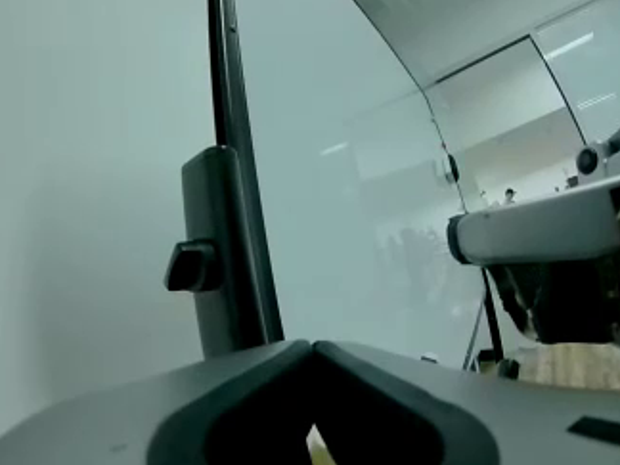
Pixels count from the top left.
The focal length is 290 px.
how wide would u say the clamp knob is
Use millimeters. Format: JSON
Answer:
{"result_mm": 22}
